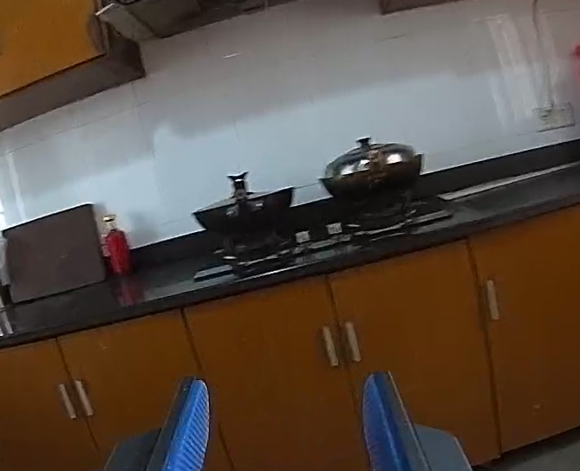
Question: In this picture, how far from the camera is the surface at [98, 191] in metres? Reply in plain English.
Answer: Somewhere near 1.90 m.

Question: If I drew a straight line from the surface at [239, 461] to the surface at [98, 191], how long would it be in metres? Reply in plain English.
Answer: Somewhere around 1.10 m.

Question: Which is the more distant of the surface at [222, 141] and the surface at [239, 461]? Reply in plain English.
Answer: The more distant is the surface at [222, 141].

